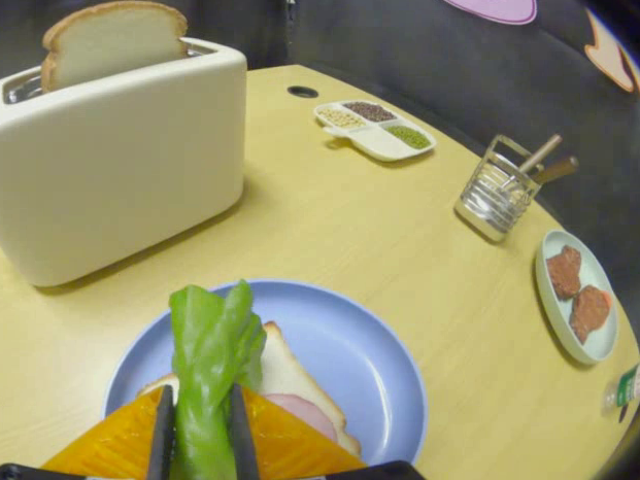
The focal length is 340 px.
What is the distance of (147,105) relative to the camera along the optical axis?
16.3 cm

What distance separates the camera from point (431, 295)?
0.310 m

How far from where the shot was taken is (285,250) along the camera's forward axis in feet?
1.006

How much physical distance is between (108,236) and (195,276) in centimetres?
8.3

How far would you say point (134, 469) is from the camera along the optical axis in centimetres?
6.1

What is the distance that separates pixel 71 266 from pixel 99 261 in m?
0.024

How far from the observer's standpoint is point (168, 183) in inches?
8.73

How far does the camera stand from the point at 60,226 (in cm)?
17.2

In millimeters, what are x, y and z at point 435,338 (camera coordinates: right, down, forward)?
(108, 94, 278)

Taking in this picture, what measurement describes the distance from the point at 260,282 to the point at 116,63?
194mm

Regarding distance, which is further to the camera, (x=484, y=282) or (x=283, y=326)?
(x=484, y=282)

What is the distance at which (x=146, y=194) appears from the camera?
21.2 cm

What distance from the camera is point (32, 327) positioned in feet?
0.638

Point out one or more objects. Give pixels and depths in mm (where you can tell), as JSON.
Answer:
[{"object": "cream toaster", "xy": [103, 167], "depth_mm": 169}, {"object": "round wooden table", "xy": [5, 342], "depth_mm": 176}, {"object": "leafy greens", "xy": [208, 363]}, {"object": "blue plate", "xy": [366, 342], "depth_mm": 237}]

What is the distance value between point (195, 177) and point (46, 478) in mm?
236

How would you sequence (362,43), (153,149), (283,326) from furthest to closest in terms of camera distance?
1. (362,43)
2. (283,326)
3. (153,149)

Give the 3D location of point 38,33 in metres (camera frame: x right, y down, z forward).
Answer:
(-0.459, -0.476, 0.347)
